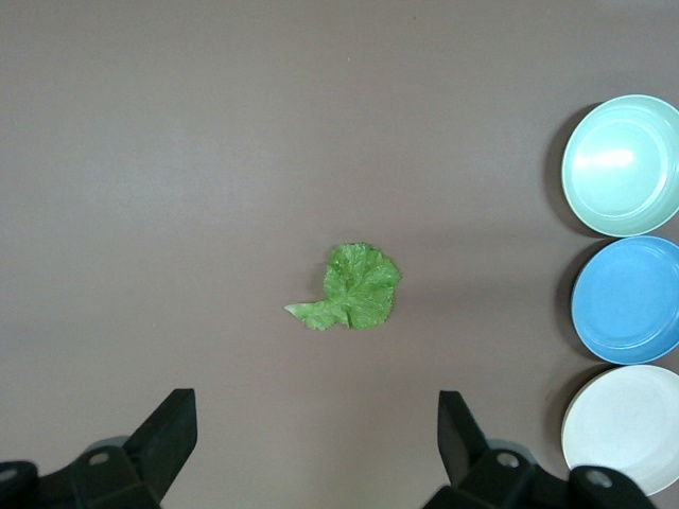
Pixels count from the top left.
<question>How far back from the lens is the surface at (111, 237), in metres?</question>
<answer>Depth: 0.586 metres.</answer>
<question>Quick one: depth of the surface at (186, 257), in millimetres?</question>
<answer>It's roughly 595 millimetres from the lens.</answer>
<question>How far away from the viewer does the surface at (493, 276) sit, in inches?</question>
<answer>24.5 inches or so.</answer>
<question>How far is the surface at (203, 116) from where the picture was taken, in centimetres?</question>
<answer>Close to 56.8 centimetres.</answer>
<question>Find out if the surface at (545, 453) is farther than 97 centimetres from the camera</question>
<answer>Nope</answer>
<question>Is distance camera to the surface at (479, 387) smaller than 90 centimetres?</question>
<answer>Yep</answer>
